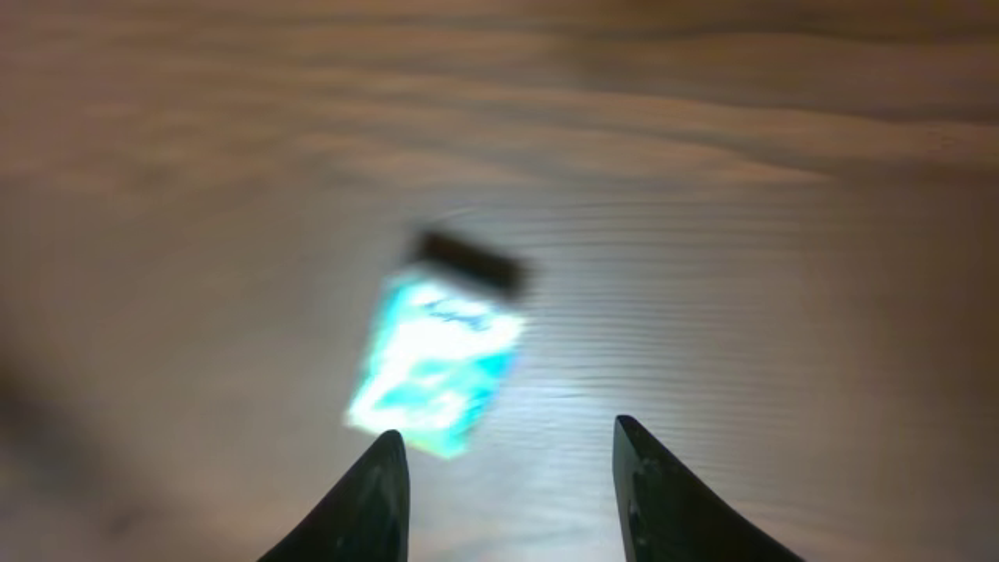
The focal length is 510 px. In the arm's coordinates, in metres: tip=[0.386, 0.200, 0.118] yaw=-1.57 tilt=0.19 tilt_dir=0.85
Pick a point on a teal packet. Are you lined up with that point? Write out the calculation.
Teal packet: at (448, 322)
Going straight down, the gripper lands at: (540, 272)
Error right in the picture ≈ -0.038 m
Error up in the picture ≈ -0.022 m
Picture right, in the arm's axes = (cos(yaw), sin(yaw)) = (cos(-1.57), sin(-1.57)) = (0.001, -1.000)
Picture up, in the arm's axes = (-sin(yaw), cos(yaw)) = (1.000, 0.001)
Move = error right × picture right + error up × picture up = -0.038 × (0.001, -1.000) + (-0.022) × (1.000, 0.001) = (-0.022, 0.038) m
New position = tip + move = (0.386, 0.200) + (-0.022, 0.038) = (0.364, 0.238) m
Length of the move = √((-0.022)² + 0.038²) = 0.044 m
Lined up (within 0.02 m)? 0.044 ≥ 0.02, so no
